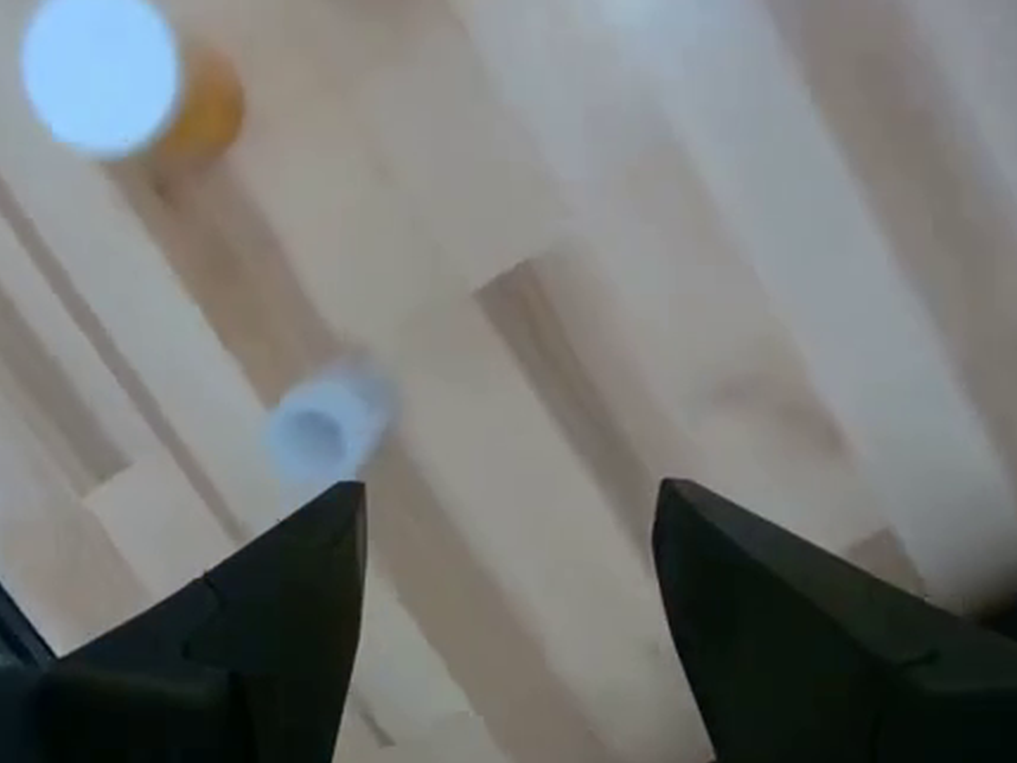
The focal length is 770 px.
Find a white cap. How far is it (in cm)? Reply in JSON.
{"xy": [103, 62], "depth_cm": 20.7}
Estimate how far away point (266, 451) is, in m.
0.299
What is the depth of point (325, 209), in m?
0.277
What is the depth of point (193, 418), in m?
0.298
